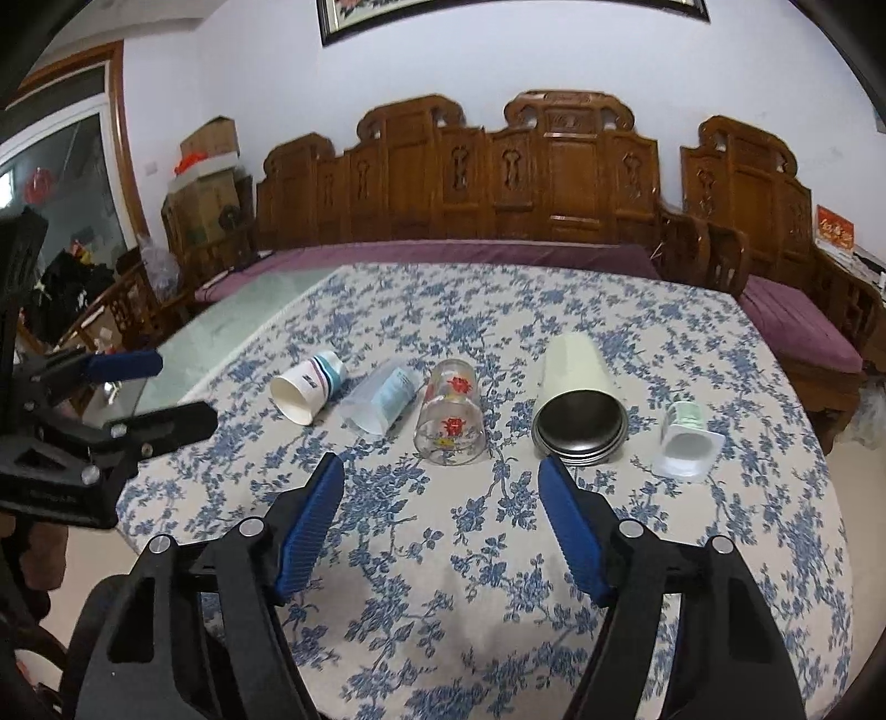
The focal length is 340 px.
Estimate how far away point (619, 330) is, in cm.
47.9
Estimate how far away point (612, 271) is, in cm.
95.3
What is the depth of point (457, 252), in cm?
119.6
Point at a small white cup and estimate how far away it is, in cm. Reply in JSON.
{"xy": [303, 388], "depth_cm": 36.7}
